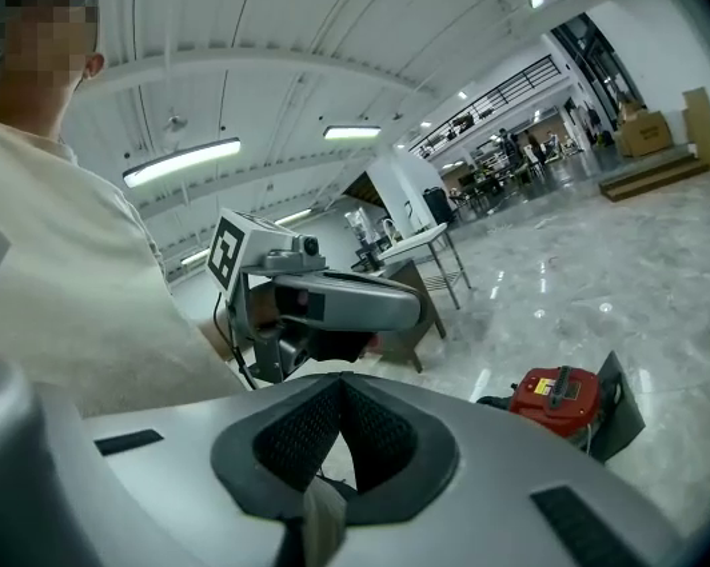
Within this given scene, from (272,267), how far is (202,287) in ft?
18.438

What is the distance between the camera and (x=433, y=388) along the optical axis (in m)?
1.232

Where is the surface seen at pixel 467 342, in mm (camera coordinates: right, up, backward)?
(888, -462, -1467)

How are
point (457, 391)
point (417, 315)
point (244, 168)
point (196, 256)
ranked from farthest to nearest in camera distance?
point (196, 256)
point (244, 168)
point (457, 391)
point (417, 315)

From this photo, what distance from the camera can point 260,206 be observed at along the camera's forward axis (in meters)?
4.202

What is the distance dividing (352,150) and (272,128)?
2.228m

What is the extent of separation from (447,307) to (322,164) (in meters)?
3.364

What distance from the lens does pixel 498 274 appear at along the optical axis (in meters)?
2.107

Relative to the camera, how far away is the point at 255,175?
2723mm

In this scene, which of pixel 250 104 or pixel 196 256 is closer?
pixel 250 104

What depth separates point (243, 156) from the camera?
2283 millimetres

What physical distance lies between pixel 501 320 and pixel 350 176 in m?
4.797

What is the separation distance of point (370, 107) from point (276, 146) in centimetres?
162.3

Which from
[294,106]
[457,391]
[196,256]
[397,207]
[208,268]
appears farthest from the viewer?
[397,207]

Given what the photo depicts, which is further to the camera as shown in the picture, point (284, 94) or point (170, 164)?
point (284, 94)

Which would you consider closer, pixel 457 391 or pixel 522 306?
pixel 457 391

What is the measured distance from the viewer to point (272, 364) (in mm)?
164

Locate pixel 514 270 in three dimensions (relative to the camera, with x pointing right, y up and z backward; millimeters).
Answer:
(1793, 137, -1969)

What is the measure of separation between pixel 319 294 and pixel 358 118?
12.512 ft

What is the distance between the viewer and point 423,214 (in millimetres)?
4411

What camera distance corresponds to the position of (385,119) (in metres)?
3.143

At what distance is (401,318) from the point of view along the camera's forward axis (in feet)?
0.419

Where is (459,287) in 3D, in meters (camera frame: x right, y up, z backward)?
(1.302, -0.055, -2.384)
